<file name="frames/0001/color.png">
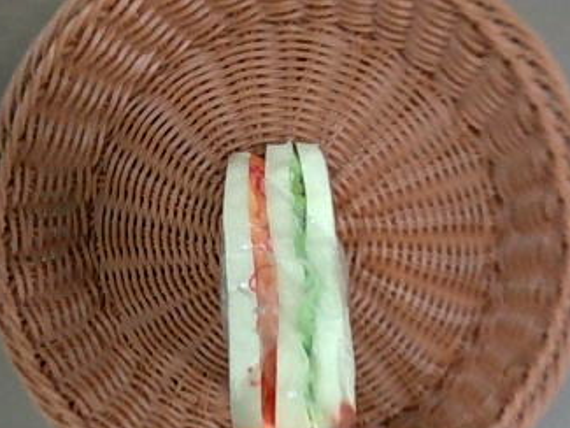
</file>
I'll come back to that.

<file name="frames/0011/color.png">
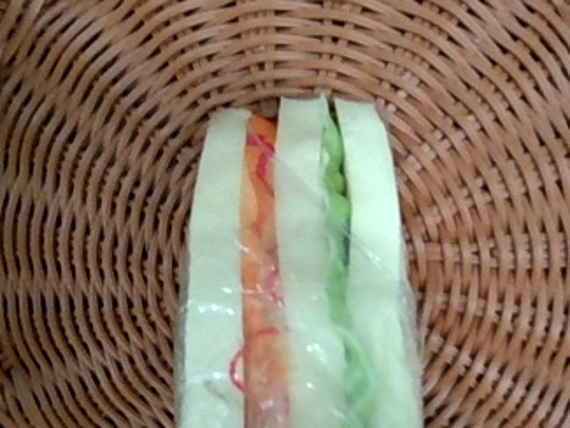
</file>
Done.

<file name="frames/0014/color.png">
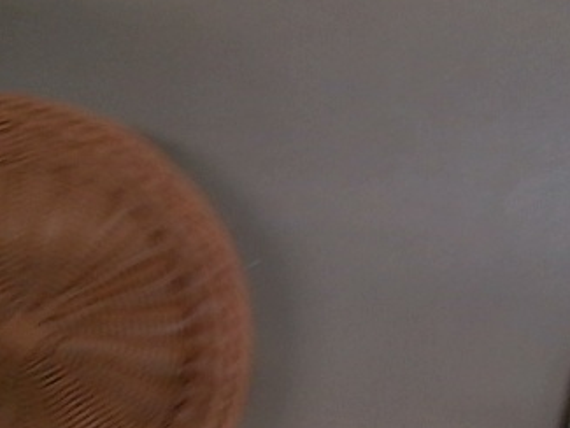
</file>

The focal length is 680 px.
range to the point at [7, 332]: 46 centimeters
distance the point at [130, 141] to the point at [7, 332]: 16 centimeters
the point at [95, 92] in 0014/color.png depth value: 47 centimeters
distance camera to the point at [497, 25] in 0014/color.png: 47 centimeters
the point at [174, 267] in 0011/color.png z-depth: 21 centimeters
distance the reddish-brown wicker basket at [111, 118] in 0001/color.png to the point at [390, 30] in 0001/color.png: 15 centimeters
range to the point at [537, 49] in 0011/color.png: 20 centimeters
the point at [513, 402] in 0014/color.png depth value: 48 centimeters
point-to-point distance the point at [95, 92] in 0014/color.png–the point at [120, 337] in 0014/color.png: 16 centimeters
